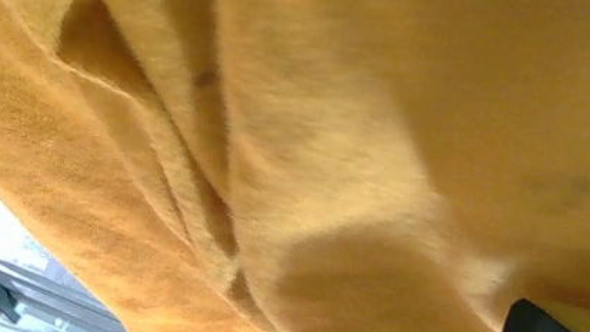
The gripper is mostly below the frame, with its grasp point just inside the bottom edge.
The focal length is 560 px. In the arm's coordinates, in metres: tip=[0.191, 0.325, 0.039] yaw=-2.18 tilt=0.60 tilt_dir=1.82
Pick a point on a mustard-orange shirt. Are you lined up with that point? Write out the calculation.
Mustard-orange shirt: at (339, 69)
Going straight down, the gripper lands at: (262, 252)
Gap right in the picture ~ 0.005 m
Gap up in the picture ~ 0.044 m
Picture right, in the arm's axes = (cos(yaw), sin(yaw)) = (cos(-2.18), sin(-2.18)) = (-0.572, -0.820)
Picture up, in the arm's axes = (-sin(yaw), cos(yaw)) = (0.820, -0.572)
Move = gap right * picture right + gap up * picture up = 0.005 * (-0.572, -0.820) + 0.044 * (0.820, -0.572) = (0.033, -0.029) m
Goal = tip + move = (0.191, 0.325) + (0.033, -0.029) = (0.224, 0.296) m
Length of the move = sqrt(0.033**2 + (-0.029)**2) = 0.044 m
Lined up (within 0.02 m)? 0.044 >= 0.02, so no
